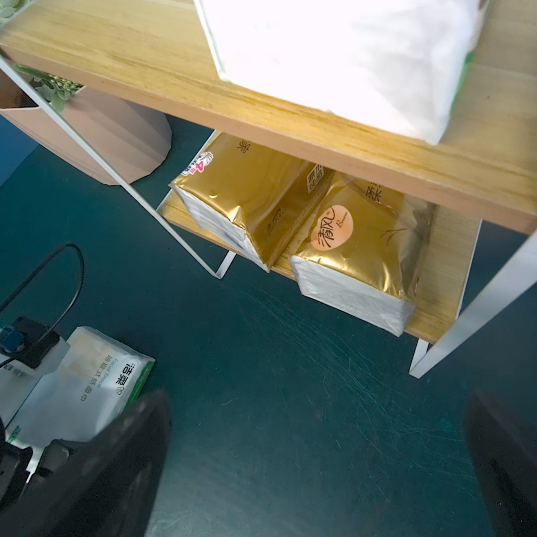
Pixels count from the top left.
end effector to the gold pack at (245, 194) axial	16 cm
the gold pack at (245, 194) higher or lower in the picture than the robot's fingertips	Higher
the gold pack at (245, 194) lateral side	Left
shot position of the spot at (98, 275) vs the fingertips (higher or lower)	Higher
